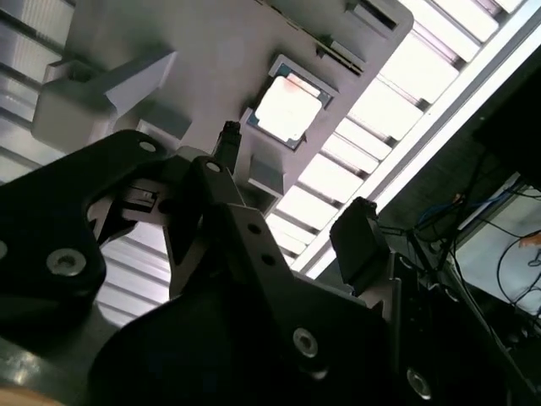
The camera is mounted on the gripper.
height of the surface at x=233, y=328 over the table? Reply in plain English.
Relative to the table, the height of the surface at x=233, y=328 is 23.8 cm.
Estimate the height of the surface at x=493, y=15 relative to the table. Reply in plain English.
Relative to the table, the height of the surface at x=493, y=15 is 0.0 cm.
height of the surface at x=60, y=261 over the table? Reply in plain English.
Relative to the table, the height of the surface at x=60, y=261 is 23.4 cm.
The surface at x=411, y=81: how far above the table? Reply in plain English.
The surface at x=411, y=81 is 0.0 cm above the table.
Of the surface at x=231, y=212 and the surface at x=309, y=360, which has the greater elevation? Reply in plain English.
The one that's higher is the surface at x=309, y=360.
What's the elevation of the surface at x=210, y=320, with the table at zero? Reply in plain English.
Relative to the table, the height of the surface at x=210, y=320 is 23.7 cm.
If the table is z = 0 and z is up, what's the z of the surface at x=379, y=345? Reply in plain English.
Measured up from the table, the surface at x=379, y=345 is at 23.5 cm.
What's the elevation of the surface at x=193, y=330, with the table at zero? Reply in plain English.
Measured up from the table, the surface at x=193, y=330 is at 24.1 cm.
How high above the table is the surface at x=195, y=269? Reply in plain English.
The surface at x=195, y=269 is 21.2 cm above the table.
